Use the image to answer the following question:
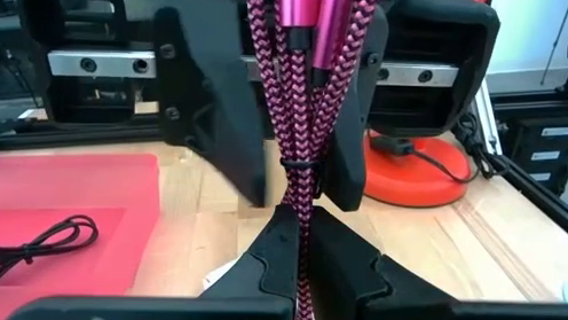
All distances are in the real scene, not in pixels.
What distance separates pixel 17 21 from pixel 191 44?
893 millimetres

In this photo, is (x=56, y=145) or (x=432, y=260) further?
(x=56, y=145)

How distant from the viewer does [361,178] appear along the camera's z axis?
0.329 feet

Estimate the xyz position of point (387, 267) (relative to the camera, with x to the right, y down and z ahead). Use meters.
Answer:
(0.019, 0.020, 0.069)

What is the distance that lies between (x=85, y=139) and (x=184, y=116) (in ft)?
1.610

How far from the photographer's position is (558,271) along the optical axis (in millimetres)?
342

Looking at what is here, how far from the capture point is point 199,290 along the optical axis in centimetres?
31.7

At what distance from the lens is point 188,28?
5.02 inches

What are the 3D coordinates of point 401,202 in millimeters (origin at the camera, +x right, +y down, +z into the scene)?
(129, 47, 419)

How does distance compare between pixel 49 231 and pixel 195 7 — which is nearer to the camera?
pixel 195 7

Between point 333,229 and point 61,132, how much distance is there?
0.598 meters

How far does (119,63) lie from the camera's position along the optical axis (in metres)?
0.146

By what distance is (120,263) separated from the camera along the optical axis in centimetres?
29.0

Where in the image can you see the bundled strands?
[304,208]

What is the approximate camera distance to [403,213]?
0.412 meters

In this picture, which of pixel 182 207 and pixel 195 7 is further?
pixel 182 207

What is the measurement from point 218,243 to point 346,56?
310 millimetres

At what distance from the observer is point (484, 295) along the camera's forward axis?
0.317m
